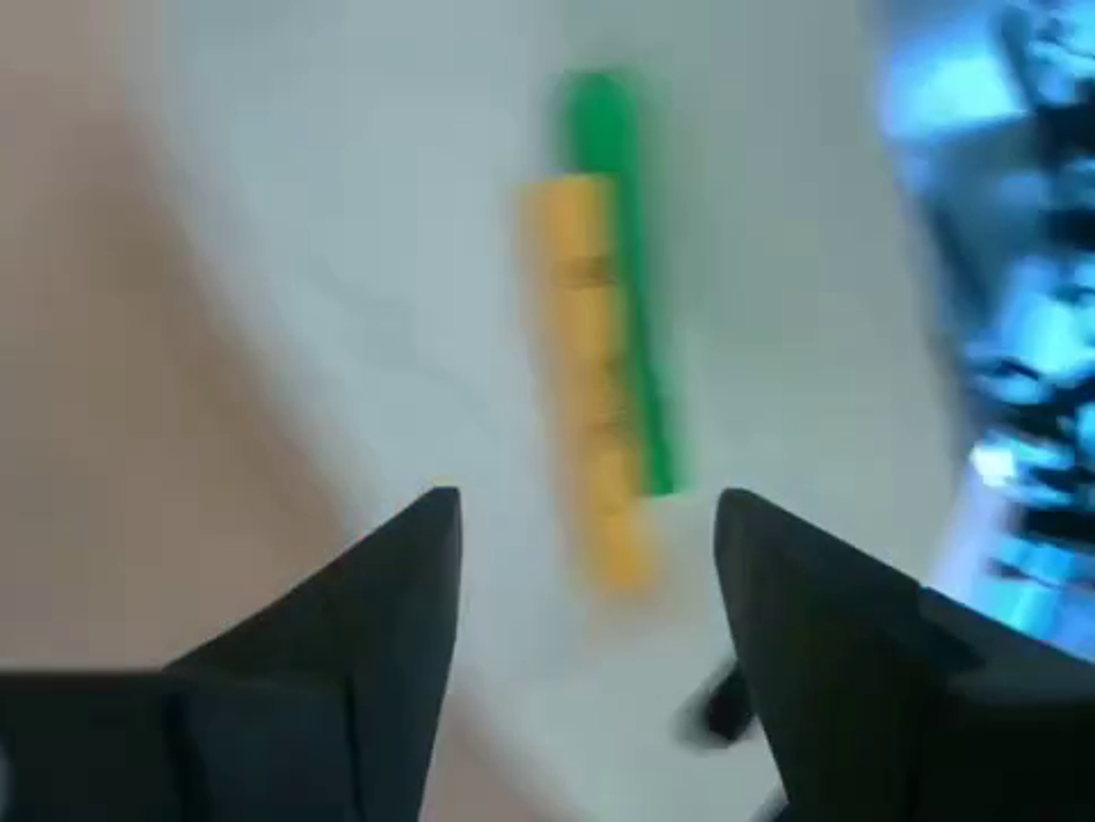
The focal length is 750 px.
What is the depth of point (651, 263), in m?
0.214
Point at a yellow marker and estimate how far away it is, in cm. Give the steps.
Position in the image: (580, 288)
Endpoints: (565, 176), (618, 593)
Apparent size = sqrt((618 - 565)^2 + (593 - 176)^2) = 420 px
Physical size ≈ 12.5 cm
Distance from the camera = focal length * physical size / apparent size = 750 * 12.5 / 420 = 22.3 cm
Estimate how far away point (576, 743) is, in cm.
23.5
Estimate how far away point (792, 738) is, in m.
0.084
